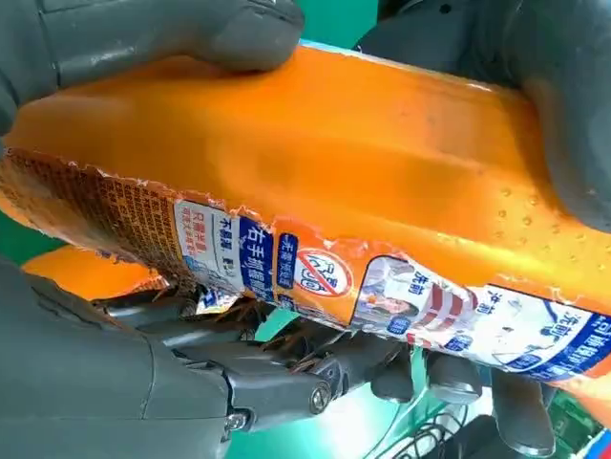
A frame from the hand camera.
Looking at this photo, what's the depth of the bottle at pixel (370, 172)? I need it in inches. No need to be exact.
Close to 3in.
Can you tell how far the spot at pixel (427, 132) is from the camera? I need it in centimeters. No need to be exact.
Maybe 9cm.
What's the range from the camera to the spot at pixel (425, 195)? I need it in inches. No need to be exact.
Approximately 3in.
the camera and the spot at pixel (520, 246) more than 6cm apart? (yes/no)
yes
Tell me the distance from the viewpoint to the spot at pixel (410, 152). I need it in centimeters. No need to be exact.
Approximately 9cm.
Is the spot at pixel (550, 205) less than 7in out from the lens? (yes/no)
yes
